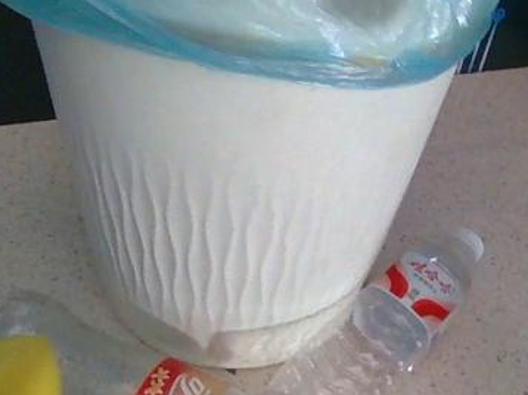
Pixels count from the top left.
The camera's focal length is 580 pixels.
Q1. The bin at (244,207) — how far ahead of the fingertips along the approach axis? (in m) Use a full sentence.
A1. In the pointing direction, the distance still to close between the jaws and the bin at (244,207) is 0.176 metres.

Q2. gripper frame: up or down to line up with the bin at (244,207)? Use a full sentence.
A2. To aim directly at the bin at (244,207), the end effector must shift, in its own frame, down.

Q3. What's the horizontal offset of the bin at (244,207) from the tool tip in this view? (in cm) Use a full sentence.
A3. I need to move sideways to line up with the bin at (244,207), and the move is 4.8 centimetres left.

